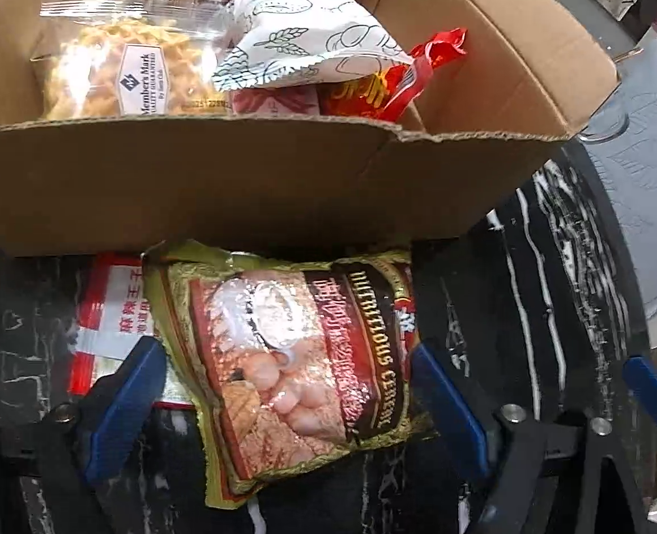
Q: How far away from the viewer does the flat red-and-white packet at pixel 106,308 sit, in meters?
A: ~0.113 m.
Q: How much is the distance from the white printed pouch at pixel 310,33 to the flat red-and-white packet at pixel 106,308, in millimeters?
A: ~140 mm.
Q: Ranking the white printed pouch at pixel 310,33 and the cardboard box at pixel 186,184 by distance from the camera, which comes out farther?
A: The white printed pouch.
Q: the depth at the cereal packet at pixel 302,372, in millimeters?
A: ~89 mm.
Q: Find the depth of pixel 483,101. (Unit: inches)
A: ~5.9 in.
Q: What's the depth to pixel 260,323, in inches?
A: ~3.7 in.
